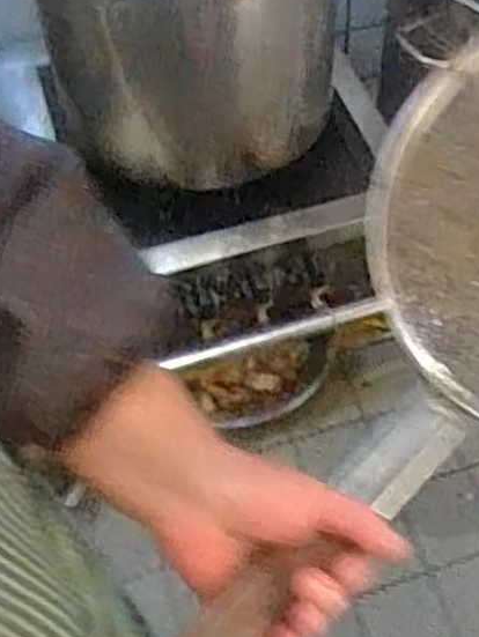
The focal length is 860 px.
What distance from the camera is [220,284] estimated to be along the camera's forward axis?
135.2 centimetres

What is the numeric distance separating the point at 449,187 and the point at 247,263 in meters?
0.844

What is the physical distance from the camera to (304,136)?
1.381 metres

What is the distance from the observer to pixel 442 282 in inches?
22.39

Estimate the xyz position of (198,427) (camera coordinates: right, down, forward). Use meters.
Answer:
(-0.020, 0.055, 0.437)

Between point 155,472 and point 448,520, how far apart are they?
1168 millimetres

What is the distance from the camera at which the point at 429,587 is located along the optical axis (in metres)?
1.394

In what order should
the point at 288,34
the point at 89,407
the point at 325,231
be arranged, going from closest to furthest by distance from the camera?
the point at 89,407 < the point at 288,34 < the point at 325,231

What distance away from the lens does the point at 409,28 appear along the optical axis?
1.496m

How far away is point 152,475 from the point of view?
1.426 ft

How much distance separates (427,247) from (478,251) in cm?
4.2

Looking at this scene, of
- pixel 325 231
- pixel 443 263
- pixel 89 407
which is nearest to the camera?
pixel 89 407

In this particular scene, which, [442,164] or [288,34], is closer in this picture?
[442,164]

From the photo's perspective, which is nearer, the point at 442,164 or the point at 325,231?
the point at 442,164

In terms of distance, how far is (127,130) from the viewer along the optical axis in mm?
1364

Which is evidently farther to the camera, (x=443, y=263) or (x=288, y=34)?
(x=288, y=34)

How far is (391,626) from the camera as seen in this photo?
4.493 feet

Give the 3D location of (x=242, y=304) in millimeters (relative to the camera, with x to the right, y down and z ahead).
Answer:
(6, -22, 1371)

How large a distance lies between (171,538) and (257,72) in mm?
921

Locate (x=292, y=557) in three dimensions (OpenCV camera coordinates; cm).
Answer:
(2.8, 12.4, 44.3)

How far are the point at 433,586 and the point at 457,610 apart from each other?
0.055 meters

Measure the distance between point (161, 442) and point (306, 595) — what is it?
0.107 metres

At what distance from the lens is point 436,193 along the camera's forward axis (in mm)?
572
